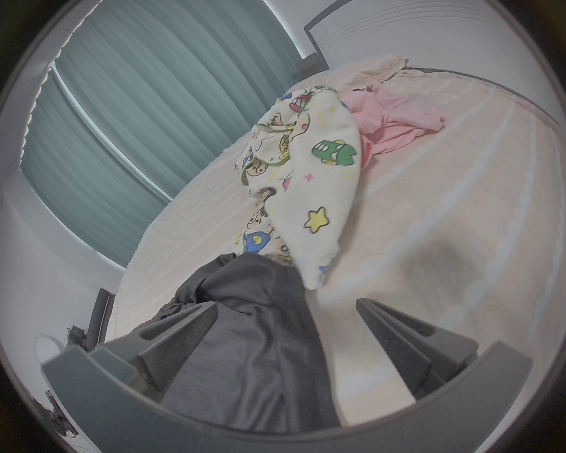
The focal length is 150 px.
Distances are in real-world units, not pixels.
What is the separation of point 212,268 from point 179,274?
0.18 meters

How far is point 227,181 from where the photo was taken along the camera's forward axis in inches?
18.57

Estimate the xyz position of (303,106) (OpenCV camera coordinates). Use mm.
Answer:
(30, -167, 177)

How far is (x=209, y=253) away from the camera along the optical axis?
27.7cm

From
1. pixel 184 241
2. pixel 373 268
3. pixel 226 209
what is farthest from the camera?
pixel 184 241

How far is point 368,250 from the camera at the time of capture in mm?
133

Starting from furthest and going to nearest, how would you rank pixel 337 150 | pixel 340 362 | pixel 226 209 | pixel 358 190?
pixel 226 209 → pixel 358 190 → pixel 337 150 → pixel 340 362

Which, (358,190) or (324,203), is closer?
(324,203)

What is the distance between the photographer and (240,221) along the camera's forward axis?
27.9 cm

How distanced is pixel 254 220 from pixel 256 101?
1.35 m

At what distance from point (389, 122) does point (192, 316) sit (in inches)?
12.60

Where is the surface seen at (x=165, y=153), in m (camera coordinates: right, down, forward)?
(-1.051, -0.663, 1.088)

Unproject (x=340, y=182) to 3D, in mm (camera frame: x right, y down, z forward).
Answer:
(52, -39, 129)

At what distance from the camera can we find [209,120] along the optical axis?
3.470 ft

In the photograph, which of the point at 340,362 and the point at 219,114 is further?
the point at 219,114

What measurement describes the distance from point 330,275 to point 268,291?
0.197 feet

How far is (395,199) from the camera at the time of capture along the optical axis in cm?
14.5

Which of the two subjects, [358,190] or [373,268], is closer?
[373,268]

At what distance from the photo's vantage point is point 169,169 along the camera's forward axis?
1.19 meters

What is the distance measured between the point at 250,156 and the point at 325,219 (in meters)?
0.19

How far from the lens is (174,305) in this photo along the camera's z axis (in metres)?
0.21

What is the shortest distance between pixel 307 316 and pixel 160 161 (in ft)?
5.45

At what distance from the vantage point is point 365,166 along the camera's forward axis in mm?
182
